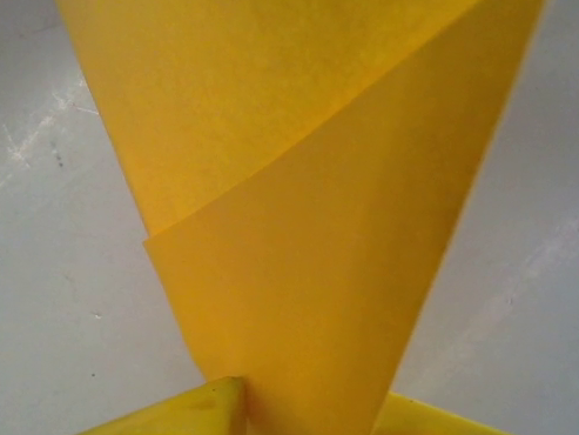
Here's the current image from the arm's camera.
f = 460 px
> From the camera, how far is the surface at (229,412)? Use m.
0.074 m
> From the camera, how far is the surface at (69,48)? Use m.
0.116 m
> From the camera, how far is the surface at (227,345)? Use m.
0.097 m
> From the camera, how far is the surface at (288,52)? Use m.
0.102 m
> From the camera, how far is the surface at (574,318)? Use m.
0.116 m
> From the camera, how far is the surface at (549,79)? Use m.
0.118 m
